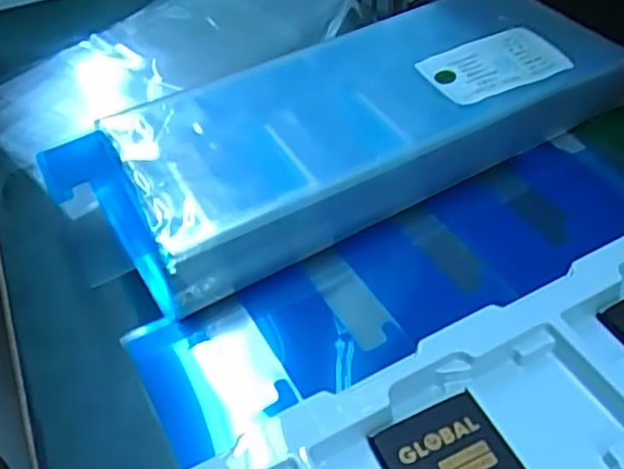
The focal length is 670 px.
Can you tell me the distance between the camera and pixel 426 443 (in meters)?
0.218

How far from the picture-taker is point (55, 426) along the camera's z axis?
298 mm

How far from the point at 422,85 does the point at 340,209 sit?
102 mm

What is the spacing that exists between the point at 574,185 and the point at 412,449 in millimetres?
285

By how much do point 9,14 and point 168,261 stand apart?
1.278 feet

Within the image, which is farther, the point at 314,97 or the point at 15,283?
the point at 314,97

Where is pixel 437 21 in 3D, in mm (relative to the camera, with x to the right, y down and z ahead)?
(81, -137, 430)

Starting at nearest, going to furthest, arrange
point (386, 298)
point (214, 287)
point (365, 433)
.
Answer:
point (365, 433) < point (214, 287) < point (386, 298)

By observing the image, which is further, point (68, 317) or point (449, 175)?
point (449, 175)

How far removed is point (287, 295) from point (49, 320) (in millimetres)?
123

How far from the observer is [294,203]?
0.334 m

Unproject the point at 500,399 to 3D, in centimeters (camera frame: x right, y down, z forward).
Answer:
(6.6, 5.7, 23.4)

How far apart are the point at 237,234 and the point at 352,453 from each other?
136mm

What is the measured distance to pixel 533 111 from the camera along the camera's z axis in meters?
0.383

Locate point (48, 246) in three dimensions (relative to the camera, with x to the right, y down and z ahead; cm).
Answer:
(-14.7, 0.7, 37.2)

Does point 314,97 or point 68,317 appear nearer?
point 68,317

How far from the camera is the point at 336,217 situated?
1.148 ft

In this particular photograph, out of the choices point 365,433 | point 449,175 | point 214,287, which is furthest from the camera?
point 449,175

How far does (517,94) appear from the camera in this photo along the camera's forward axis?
15.02 inches

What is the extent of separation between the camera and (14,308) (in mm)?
348

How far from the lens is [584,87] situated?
0.391 m

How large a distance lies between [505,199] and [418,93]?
89 mm

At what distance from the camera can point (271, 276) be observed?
1.144 feet
